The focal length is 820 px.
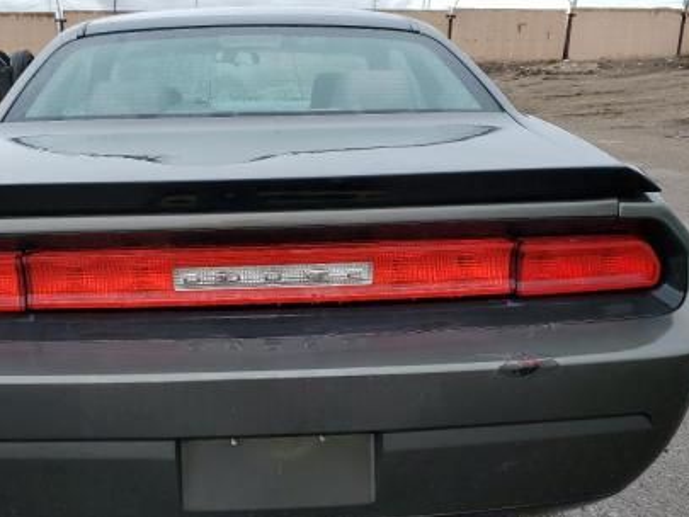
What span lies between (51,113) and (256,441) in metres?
1.38

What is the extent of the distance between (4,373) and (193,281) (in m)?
0.40

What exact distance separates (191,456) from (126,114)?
1.24m

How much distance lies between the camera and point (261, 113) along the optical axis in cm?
245

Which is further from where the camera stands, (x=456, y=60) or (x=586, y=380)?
(x=456, y=60)

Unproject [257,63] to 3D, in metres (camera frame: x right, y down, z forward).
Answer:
(-0.28, -0.63, 2.70)

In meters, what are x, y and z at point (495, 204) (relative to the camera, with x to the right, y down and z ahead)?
(0.30, -0.10, 1.67)

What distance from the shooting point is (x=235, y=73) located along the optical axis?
2.65 m

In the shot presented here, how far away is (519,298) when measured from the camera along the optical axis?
1.73 meters

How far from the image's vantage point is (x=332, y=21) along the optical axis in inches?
118

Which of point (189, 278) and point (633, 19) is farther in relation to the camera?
point (633, 19)

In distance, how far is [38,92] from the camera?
2.58m

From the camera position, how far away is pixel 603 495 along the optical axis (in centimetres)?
182

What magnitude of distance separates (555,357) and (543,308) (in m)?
0.13

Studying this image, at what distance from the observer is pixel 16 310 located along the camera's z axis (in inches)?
63.1

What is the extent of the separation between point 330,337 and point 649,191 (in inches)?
28.5

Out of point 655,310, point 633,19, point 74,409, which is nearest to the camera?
point 74,409

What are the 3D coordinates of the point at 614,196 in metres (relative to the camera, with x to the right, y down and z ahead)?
(0.55, -0.12, 1.75)

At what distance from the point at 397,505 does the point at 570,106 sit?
53.1 ft

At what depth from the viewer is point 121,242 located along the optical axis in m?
1.59

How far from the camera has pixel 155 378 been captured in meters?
1.52

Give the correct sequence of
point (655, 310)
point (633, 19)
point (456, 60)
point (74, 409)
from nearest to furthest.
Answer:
point (74, 409) < point (655, 310) < point (456, 60) < point (633, 19)

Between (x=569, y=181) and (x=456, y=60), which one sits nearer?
(x=569, y=181)
